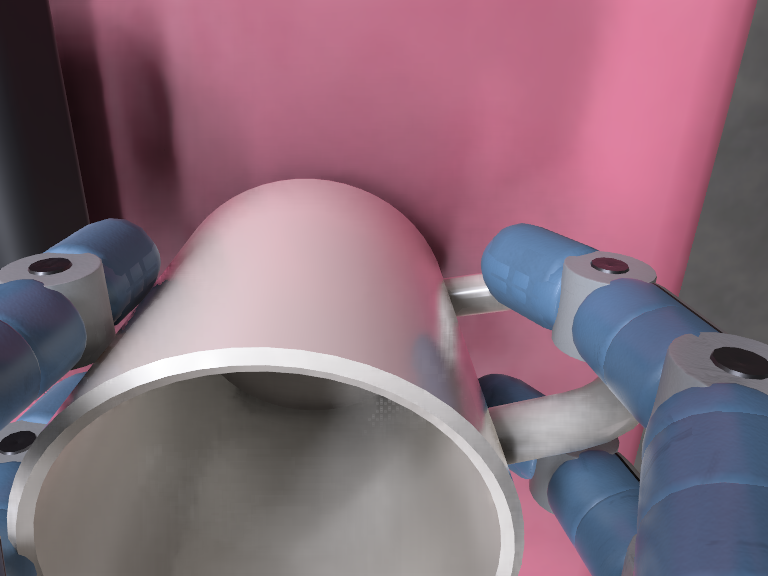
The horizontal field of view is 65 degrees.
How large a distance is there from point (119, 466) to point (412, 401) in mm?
79

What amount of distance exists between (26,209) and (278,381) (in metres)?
0.088

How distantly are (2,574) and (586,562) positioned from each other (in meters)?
0.091

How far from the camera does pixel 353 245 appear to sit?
0.126 m

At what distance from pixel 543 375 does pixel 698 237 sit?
2.988 ft

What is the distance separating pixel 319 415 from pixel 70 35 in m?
0.133

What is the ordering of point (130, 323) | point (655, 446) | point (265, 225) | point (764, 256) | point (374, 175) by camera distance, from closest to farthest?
point (655, 446)
point (130, 323)
point (265, 225)
point (374, 175)
point (764, 256)

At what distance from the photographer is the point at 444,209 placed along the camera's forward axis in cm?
18.5

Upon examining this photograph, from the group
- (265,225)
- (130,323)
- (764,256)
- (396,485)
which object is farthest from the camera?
(764,256)

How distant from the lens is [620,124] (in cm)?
17.4

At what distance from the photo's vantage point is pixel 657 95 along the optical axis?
0.170 meters

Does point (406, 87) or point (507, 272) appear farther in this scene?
point (406, 87)

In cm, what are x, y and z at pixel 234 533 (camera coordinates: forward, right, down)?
(15.0, -3.7, 6.1)

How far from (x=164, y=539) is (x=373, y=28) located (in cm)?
13.9

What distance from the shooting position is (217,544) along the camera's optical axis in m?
0.145

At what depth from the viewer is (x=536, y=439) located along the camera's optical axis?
0.107 meters

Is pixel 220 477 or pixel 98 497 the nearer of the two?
pixel 98 497

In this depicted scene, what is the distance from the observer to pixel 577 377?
21.0cm

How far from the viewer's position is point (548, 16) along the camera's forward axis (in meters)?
0.162

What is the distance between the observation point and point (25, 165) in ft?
0.445

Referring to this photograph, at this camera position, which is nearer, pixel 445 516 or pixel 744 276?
pixel 445 516

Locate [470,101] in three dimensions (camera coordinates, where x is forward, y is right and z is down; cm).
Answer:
(17.2, 2.5, -5.3)

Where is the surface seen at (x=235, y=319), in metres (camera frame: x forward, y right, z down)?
(0.091, -0.023, 0.005)
